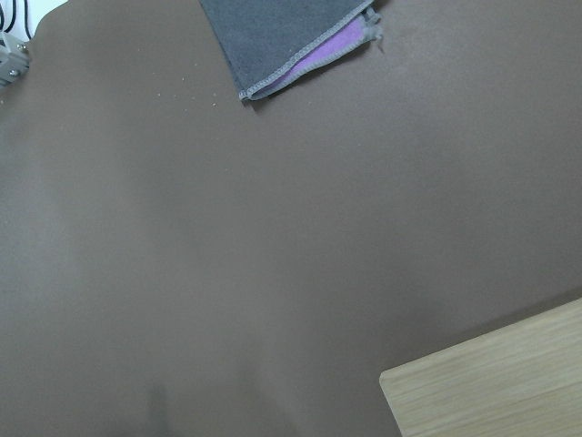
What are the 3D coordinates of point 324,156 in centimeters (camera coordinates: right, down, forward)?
(2.5, -4.7, 32.7)

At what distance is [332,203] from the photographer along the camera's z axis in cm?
32.2

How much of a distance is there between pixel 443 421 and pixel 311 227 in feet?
0.522

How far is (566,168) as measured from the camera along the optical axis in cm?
27.6

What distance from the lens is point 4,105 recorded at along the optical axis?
0.435m

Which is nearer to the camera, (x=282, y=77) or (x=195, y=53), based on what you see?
(x=282, y=77)

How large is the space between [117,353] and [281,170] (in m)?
0.218

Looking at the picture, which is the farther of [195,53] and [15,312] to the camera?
[15,312]

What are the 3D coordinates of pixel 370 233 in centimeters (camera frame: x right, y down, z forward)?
(5.8, 1.2, 31.2)

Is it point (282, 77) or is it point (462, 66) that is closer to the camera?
point (462, 66)

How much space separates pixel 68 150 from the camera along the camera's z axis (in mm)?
404

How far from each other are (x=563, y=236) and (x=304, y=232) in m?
0.176

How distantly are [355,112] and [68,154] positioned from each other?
0.907ft

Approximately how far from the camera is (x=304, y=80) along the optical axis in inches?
13.23

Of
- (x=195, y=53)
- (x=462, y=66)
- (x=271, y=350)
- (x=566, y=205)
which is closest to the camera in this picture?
(x=566, y=205)

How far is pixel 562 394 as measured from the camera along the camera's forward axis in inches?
9.96

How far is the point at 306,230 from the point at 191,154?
12.3 centimetres

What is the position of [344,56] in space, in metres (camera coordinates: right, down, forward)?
(0.040, -0.125, 0.327)

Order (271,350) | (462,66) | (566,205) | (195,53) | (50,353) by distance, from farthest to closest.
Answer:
(50,353), (195,53), (271,350), (462,66), (566,205)

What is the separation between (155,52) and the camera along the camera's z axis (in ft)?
1.252

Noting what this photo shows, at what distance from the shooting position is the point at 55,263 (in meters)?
0.401

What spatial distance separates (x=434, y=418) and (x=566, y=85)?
23.7 cm

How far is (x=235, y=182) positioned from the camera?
1.144ft
